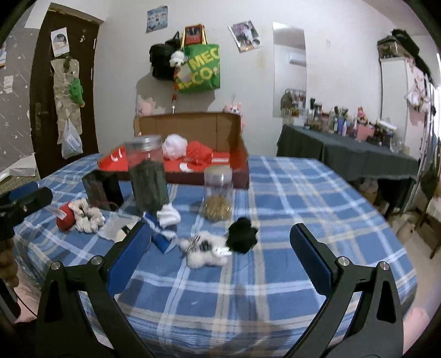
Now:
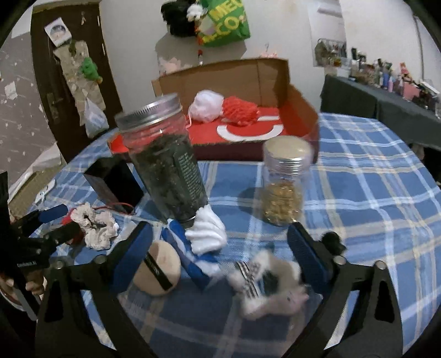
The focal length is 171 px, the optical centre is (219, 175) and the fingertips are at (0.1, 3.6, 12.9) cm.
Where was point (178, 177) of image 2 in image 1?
[155, 184]
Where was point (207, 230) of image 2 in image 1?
[169, 211]
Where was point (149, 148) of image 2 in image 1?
[141, 164]
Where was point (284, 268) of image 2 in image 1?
[215, 238]
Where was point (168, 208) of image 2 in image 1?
[145, 206]
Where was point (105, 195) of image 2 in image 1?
[97, 195]
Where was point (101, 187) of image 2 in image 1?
[96, 188]
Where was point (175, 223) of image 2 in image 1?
[149, 214]
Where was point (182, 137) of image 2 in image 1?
[160, 161]
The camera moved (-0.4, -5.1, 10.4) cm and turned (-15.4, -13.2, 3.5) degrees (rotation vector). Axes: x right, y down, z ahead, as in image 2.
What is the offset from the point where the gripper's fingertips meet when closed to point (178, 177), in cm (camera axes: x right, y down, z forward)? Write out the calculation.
Same point in image 1: (155, 184)
Lens distortion: small
Corrected for the turn = (155, 184) rotated by (15.4, 13.2, -3.5) degrees = (196, 141)
Parallax in y = 141 - 177 = -36 px
Pixels from centre = 141 - 175 = -34 px
Depth = (focal length * move down - pixels from centre * move ahead) / parallax = (171 * (-5.1) - (-34) * 10.4) / (-36) = (-872.1 - (-353.6)) / (-36) = -518.5 / (-36) = 14.4 cm
Right of the camera = (x - centre x) * depth / focal length = (178 - 219) * 14.4 / 171 = -3.5 cm
Down from the camera = (y - centre y) * depth / focal length = (177 - 175) * 14.4 / 171 = 0.2 cm
From the fingertips = (right, down, depth) - fingertips = (-3.5, 0.2, 14.4) - (0.1, 3.6, 12.9) = (-3.6, -3.4, 1.5) cm
Between the fingers? no
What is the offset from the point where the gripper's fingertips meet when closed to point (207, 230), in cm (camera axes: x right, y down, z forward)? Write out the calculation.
Same point in image 1: (169, 211)
Lens distortion: small
Corrected for the turn = (169, 211) rotated by (15.4, 13.2, -3.5) degrees = (211, 166)
Parallax in y = 166 - 230 = -64 px
Pixels from centre = 166 - 175 = -9 px
Depth = (focal length * move down - pixels from centre * move ahead) / parallax = (171 * (-5.1) - (-9) * 10.4) / (-64) = (-872.1 - (-93.6)) / (-64) = -778.5 / (-64) = 12.2 cm
Right of the camera ~ -0.9 cm
Down from the camera ~ 4.1 cm
From the fingertips = (right, down, depth) - fingertips = (-0.9, 4.1, 12.2) - (0.1, 3.6, 12.9) = (-1.0, 0.5, -0.7) cm
Between the fingers? yes
